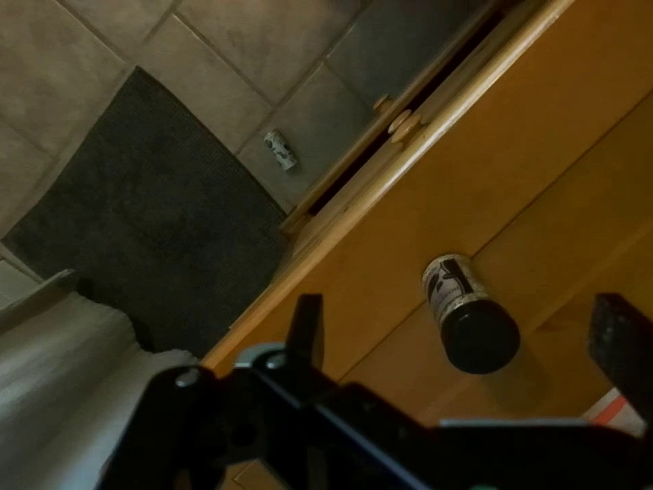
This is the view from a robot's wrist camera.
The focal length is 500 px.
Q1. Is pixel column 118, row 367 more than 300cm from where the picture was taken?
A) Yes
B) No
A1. B

